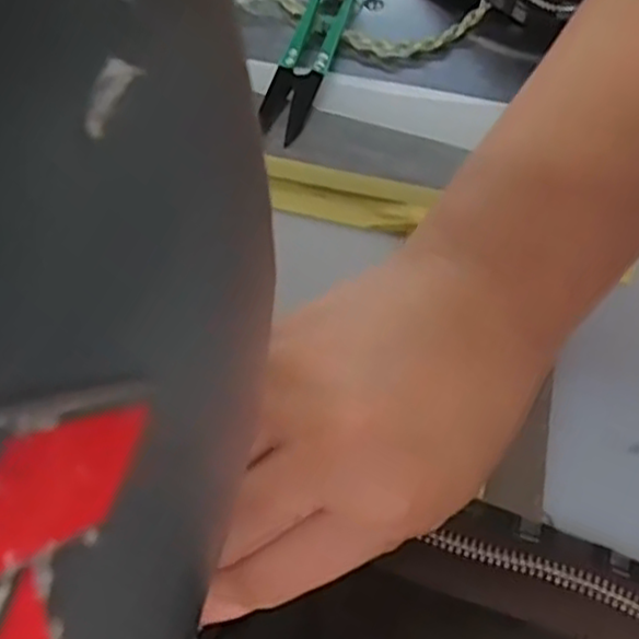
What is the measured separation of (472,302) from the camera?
8.83 inches

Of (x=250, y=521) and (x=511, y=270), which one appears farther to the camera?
(x=511, y=270)

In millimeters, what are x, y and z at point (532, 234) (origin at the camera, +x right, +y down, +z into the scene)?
(62, -25, 228)

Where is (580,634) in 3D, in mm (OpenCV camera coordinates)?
(76, 91, 232)

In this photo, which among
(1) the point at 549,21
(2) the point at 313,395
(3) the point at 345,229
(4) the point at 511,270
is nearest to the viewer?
(2) the point at 313,395

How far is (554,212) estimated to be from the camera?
22.8cm

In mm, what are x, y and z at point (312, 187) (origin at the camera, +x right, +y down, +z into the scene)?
(-3, -54, 318)

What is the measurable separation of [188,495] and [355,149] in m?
0.176

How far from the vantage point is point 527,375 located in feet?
0.730

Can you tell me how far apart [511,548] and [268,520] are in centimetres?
8.6

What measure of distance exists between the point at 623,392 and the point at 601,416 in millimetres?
16

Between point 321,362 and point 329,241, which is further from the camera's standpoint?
point 329,241

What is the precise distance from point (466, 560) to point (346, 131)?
0.180m

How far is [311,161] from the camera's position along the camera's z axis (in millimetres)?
323

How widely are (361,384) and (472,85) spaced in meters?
0.195

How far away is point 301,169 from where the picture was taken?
32.1 centimetres

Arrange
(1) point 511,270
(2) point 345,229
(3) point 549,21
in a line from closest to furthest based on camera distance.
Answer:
(1) point 511,270 → (2) point 345,229 → (3) point 549,21

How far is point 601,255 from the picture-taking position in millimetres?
230

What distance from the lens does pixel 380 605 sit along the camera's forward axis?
0.782 feet

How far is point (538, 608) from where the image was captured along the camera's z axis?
23.6 cm

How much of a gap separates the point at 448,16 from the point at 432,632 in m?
0.281

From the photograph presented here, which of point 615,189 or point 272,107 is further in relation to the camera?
point 272,107

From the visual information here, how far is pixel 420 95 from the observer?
34.4cm
